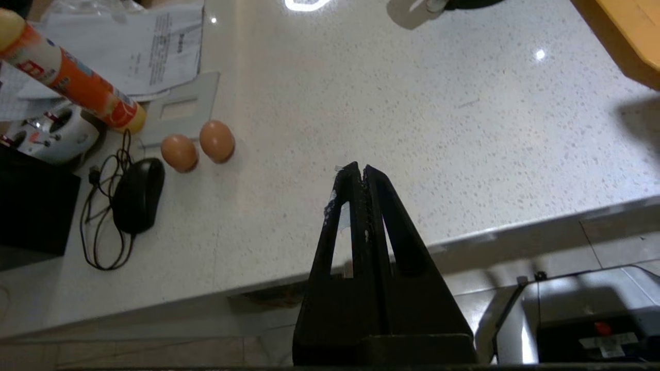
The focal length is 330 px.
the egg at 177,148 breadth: 4.6 centimeters
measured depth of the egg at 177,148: 47.7 centimeters
